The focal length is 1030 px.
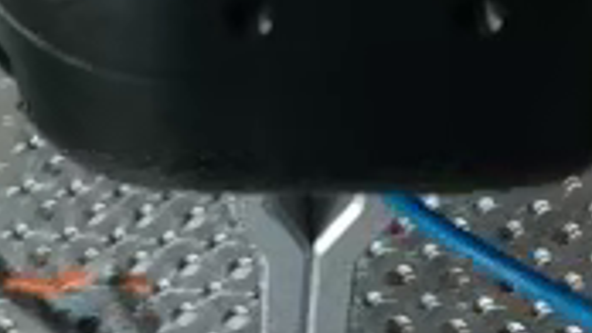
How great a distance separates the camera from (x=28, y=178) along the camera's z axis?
417 millimetres

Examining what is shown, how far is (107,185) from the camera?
414mm

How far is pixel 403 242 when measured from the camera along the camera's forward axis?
1.297 ft

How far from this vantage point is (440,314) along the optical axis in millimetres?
381

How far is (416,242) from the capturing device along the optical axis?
0.395m

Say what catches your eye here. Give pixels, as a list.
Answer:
- orange clip (62, 283)

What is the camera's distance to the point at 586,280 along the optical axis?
1.258 ft

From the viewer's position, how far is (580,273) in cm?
38.5
